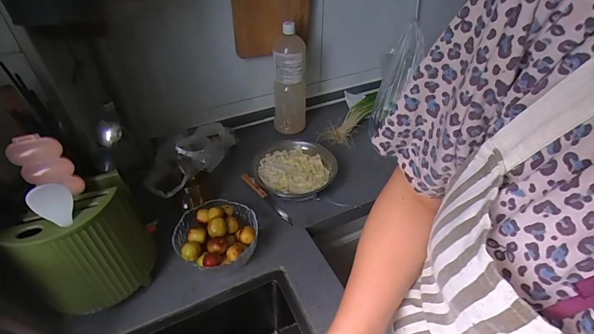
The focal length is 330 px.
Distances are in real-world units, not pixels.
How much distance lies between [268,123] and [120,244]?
622 millimetres

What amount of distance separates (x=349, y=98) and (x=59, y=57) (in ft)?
2.759

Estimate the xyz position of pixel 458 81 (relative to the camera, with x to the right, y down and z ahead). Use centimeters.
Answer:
(11.9, -6.3, 24.4)

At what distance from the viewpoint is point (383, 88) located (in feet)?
2.808

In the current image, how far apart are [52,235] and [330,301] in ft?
1.434

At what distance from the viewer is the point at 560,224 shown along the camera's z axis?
0.166m

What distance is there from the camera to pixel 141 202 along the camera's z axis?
76.3 cm

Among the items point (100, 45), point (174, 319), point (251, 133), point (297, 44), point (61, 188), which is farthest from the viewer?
point (251, 133)

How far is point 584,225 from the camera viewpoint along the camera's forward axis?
0.513 feet

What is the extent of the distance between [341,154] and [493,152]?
0.701m

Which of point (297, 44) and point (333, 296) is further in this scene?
point (297, 44)

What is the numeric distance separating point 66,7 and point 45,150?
7.45 inches

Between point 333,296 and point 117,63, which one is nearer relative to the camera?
point 333,296

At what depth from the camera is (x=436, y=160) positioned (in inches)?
10.73

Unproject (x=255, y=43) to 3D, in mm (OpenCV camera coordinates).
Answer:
(-129, -382, 1021)

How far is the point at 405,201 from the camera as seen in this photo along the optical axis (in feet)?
1.226

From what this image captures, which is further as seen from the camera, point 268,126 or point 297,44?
point 268,126

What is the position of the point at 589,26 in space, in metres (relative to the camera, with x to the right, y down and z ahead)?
(0.142, -0.068, 0.160)

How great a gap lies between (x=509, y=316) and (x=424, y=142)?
6.27 inches

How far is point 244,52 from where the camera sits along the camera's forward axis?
1.041 m

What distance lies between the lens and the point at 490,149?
20.9 centimetres

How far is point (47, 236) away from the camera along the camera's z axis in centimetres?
43.9

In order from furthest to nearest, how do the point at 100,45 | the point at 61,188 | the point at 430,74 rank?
the point at 100,45 → the point at 61,188 → the point at 430,74
